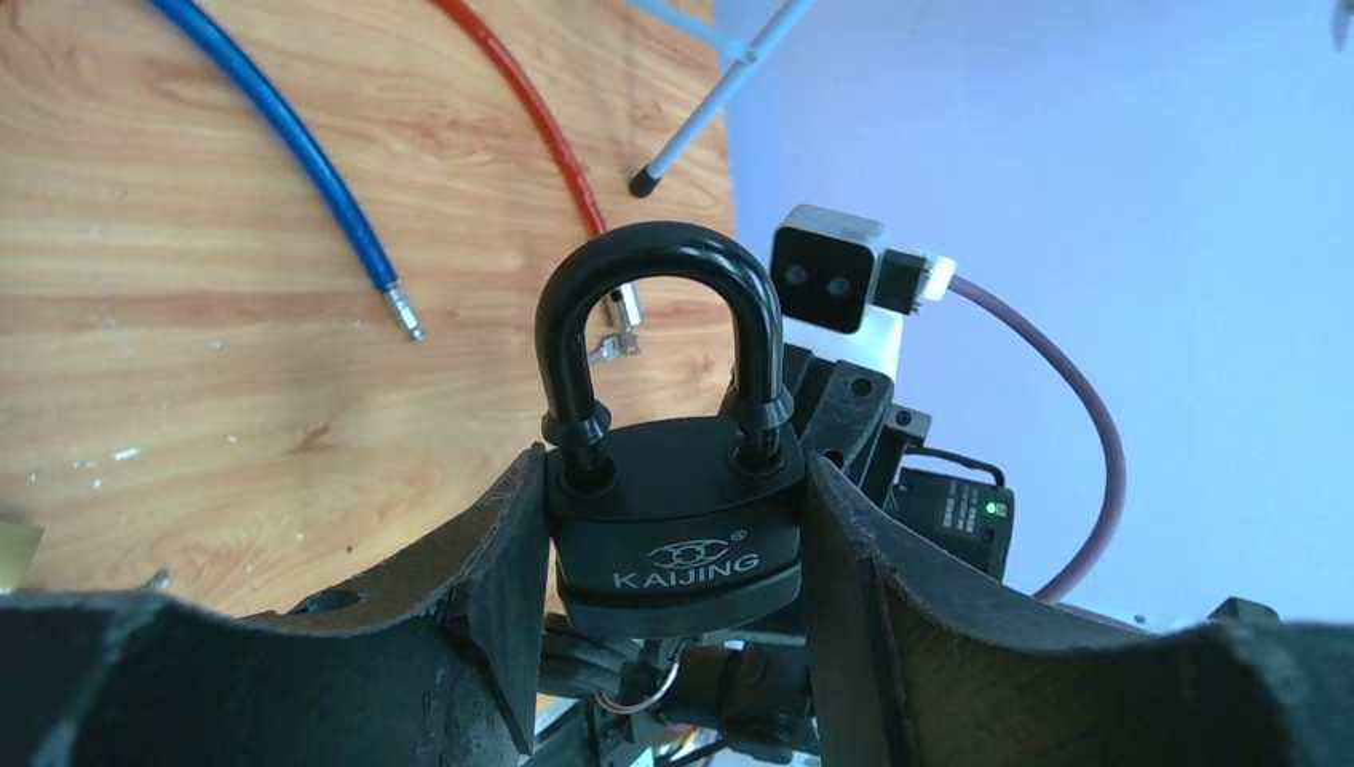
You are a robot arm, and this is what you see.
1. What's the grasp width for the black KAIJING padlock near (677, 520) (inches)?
About 1.8 inches, judging by the image.
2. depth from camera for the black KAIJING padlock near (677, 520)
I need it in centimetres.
Somewhere near 12.5 centimetres.
